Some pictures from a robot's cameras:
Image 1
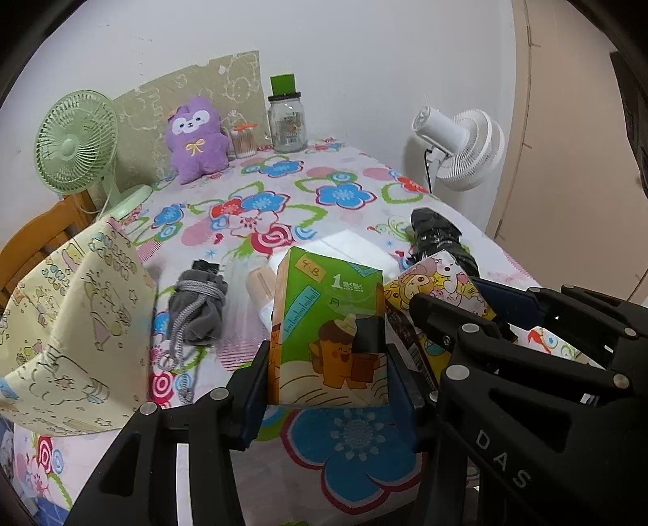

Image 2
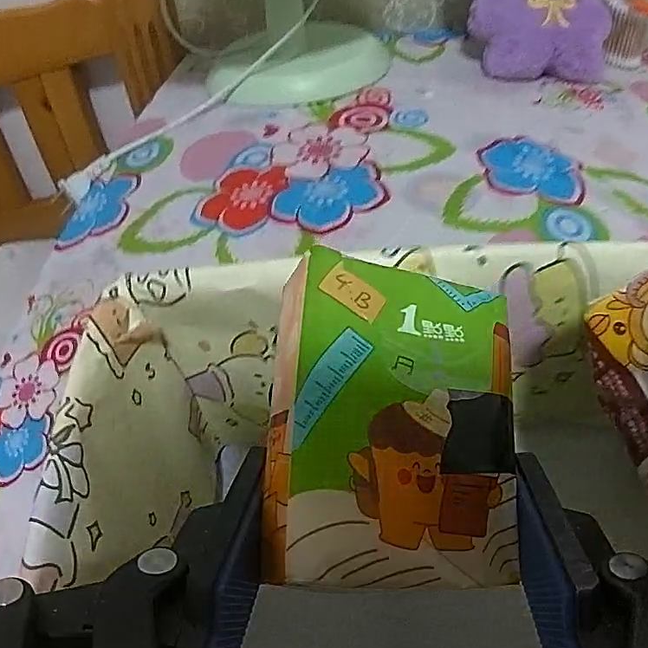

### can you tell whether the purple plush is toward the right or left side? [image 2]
Right.

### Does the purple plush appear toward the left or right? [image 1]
Left.

